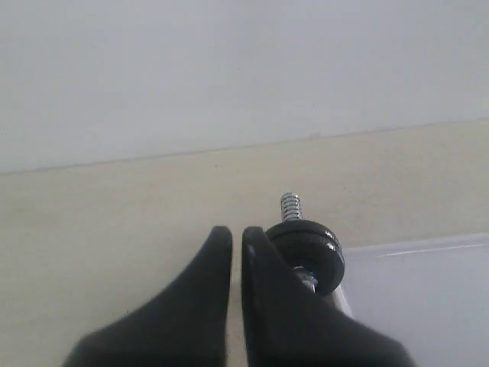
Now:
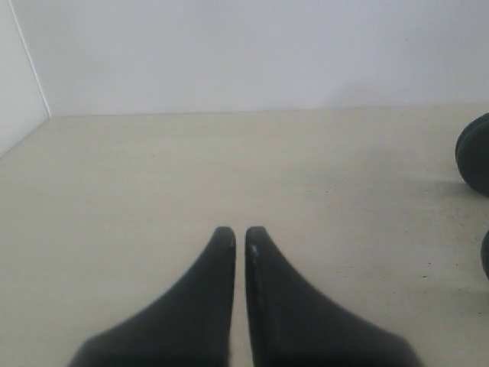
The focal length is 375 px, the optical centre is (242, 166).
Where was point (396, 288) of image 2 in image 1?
out of view
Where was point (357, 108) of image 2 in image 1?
[165, 172]
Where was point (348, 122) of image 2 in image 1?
[152, 201]
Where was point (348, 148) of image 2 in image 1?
[146, 255]
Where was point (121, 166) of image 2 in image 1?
out of view
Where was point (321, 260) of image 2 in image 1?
out of view
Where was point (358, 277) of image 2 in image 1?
out of view
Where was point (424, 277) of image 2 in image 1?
out of view
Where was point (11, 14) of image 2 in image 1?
out of view
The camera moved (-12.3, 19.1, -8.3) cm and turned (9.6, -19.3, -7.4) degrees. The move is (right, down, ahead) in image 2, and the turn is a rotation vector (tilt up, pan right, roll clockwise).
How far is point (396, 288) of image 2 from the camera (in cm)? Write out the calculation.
In image 1: out of view, so can't triangulate
Estimated depth ~ 30.0 cm
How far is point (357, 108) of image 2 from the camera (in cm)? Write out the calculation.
In image 1: (165, 172)
Lens distortion: small
Corrected for the turn = (165, 172) rotated by (-9.6, 19.3, 7.4) degrees = (288, 234)
Shift in y = 234 - 108 = 126 px
Pixels from centre = 234 - 166 = 68 px
Depth = (focal length * move down - pixels from centre * move ahead) / shift = (375 * 19.1 - 68 * (-8.3)) / 126 = (7162.5 - (-564.4)) / 126 = 7726.9 / 126 = 61.3 cm
